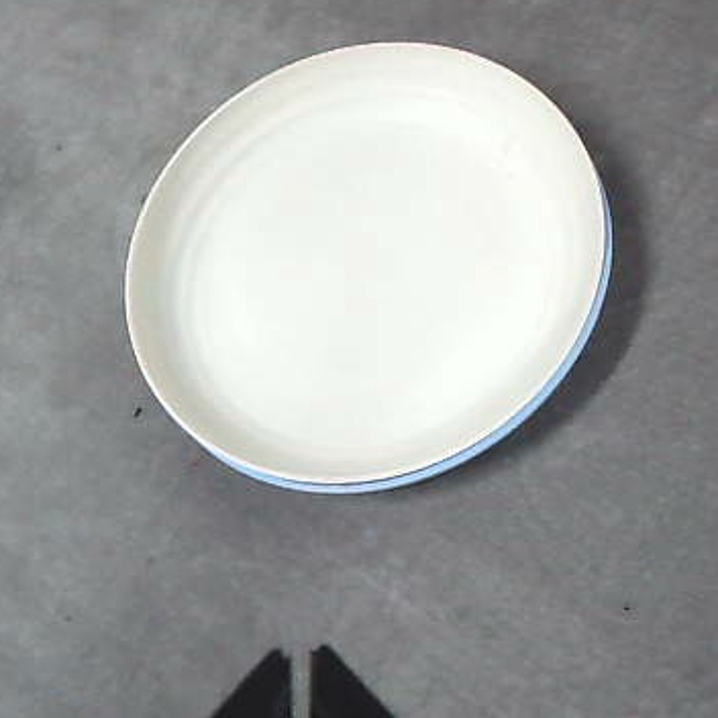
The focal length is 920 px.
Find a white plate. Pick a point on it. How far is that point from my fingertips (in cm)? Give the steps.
Where the fingertips would meet: pixel (303, 679), depth ≈ 12.3 cm
White plate: pixel (366, 253), depth ≈ 41.0 cm
Forward = object depth − fingertip depth = 41.0 − 12.3 = 28.7 cm
Right of the fingertips ≈ 3.0 cm
Down from the fingertips ≈ -12.1 cm
Straight-line distance = √(forward² + right² + down²) = √(28.7² + 3.0² + (-12.1)²) = 31.3 cm
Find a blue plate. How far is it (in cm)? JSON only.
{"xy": [563, 360], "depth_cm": 34.2}
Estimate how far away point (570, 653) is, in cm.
32.6
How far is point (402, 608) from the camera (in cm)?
35.4
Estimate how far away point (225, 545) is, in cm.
39.1
